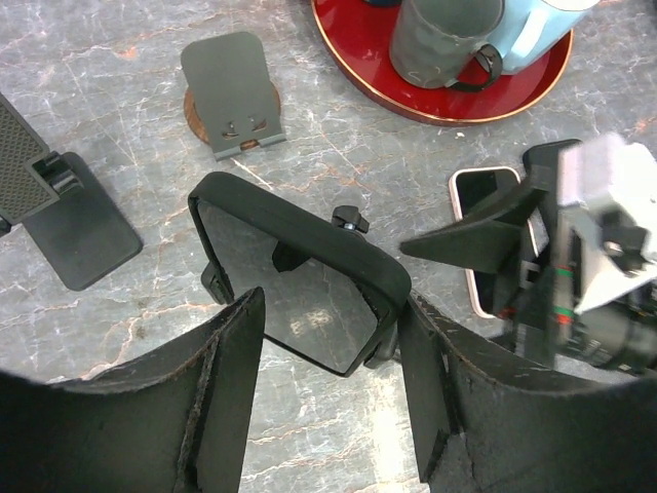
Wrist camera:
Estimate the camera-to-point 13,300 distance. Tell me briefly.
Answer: About 336 millimeters.
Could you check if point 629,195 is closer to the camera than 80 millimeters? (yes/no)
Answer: No.
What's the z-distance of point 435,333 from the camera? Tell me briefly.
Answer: Its depth is about 98 millimeters.
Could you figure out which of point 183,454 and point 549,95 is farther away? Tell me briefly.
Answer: Point 549,95 is farther.
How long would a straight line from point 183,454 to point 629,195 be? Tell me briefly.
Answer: 174 millimeters or so.
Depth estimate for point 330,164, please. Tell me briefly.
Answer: Approximately 402 millimeters.
